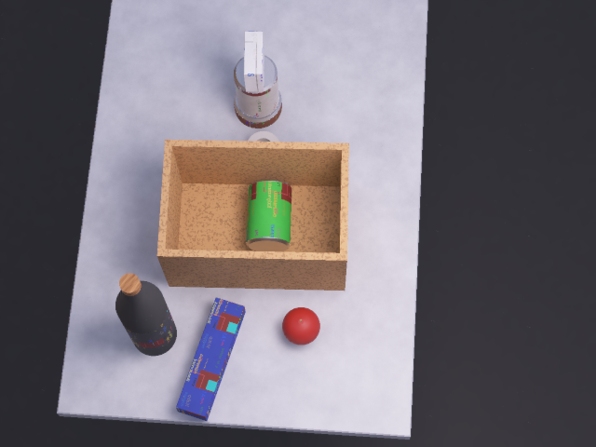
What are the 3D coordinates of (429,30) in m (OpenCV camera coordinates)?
(0.331, -0.485, 3.167)

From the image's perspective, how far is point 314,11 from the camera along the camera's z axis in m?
2.32

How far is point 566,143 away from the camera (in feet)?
10.04

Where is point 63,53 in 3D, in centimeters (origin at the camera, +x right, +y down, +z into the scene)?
(-58.7, -42.6, 316.1)

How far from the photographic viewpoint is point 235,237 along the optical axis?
2174 millimetres

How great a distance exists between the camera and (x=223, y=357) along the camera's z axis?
2069 millimetres

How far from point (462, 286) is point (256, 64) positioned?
1.08 meters

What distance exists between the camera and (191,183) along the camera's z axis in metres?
2.21

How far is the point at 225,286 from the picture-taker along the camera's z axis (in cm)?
213.7

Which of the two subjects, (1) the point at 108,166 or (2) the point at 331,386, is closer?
(2) the point at 331,386

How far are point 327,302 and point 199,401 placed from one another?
0.28m

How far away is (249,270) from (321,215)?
20.4 centimetres

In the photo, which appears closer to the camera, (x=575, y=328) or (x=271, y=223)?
(x=271, y=223)

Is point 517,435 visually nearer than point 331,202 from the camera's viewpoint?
No

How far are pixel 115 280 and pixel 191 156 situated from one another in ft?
0.84

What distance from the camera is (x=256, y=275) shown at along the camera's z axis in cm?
207.1

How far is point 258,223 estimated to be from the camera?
2107mm

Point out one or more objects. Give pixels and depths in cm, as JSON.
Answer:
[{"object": "can", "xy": [269, 215], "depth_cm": 210.7}]
